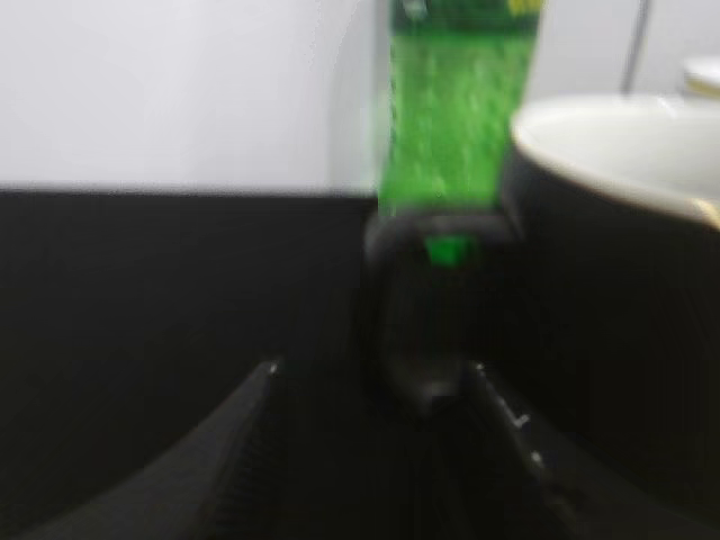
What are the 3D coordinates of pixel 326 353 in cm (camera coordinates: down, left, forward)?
(3.3, 1.1, 17.7)

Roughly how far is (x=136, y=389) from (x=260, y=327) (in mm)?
43

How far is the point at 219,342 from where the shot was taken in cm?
18.1

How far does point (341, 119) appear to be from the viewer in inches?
10.83

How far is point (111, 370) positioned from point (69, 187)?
0.161 metres

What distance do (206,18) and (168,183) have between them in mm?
86

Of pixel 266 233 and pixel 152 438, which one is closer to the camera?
pixel 152 438

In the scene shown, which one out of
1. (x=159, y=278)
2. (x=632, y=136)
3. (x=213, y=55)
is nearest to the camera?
(x=632, y=136)

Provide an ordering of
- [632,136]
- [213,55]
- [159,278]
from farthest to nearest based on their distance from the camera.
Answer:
[213,55] > [159,278] > [632,136]

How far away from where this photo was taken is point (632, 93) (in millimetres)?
277

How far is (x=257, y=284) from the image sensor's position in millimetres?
213

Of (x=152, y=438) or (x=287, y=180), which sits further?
(x=287, y=180)

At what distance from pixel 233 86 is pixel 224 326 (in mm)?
131

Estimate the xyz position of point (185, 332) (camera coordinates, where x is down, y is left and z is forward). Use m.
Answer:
(0.027, 0.058, 0.185)

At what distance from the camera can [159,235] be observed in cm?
24.7

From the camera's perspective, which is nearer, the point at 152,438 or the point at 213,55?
the point at 152,438

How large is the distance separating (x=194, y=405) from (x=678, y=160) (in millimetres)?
143

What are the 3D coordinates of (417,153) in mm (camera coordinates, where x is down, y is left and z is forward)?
(-39, -23, 222)

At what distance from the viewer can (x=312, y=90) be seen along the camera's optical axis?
0.878ft

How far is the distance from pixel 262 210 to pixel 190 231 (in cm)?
3.7

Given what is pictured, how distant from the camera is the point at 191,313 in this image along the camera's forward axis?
195mm

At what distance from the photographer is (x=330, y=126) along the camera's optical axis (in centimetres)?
27.7

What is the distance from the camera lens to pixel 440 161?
220 mm
